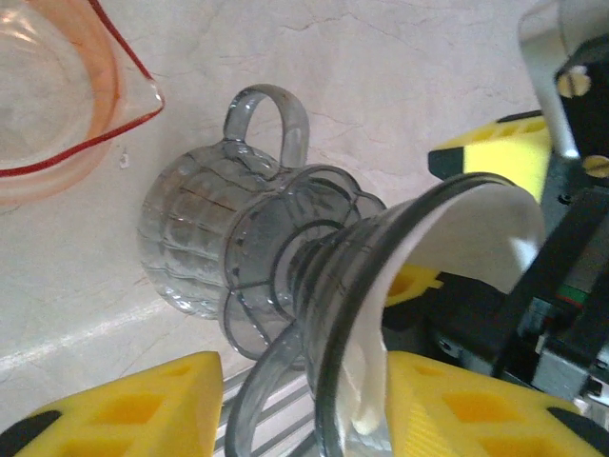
Which half of the photo would a careless crop have to discard to lose the part of the orange bowl @ <58, 86>, left or right?
Answer: Left
To put the white coffee filter @ <481, 224> dead centre, is aiming the camera a bit more to the right the correct fix?
Answer: Yes
